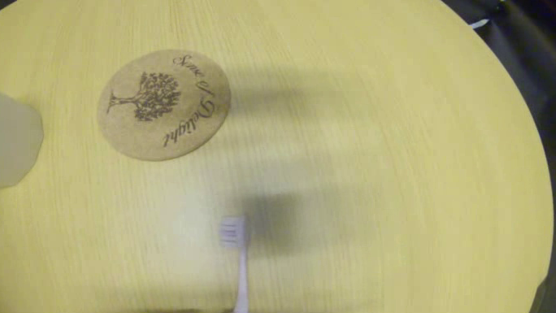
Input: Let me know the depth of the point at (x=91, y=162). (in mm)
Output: I'd say 146 mm.
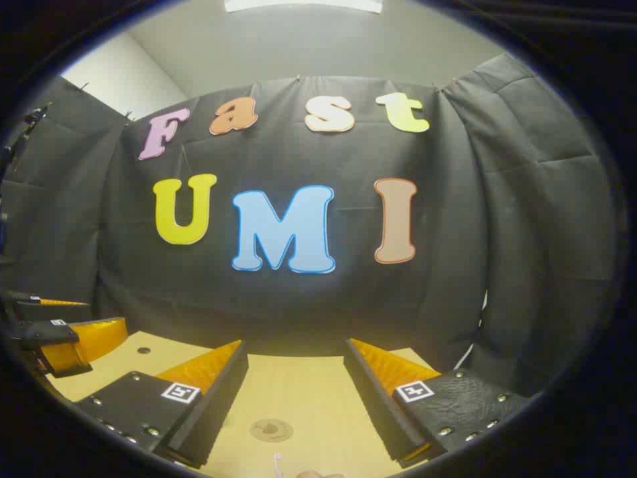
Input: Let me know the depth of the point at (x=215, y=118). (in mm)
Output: I'd say 740 mm.
